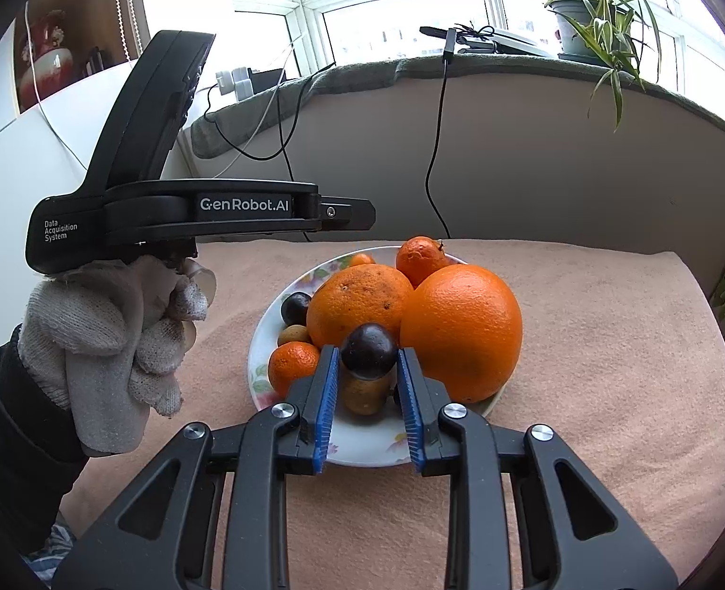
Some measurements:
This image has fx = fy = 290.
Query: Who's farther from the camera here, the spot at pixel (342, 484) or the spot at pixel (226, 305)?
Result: the spot at pixel (226, 305)
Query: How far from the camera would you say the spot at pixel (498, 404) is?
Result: approximately 16.1 centimetres
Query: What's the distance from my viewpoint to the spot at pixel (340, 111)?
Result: approximately 34.9 centimetres
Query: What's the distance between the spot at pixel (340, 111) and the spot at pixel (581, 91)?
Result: approximately 33.7 centimetres
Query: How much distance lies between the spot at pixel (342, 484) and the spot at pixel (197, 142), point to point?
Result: approximately 58.9 centimetres
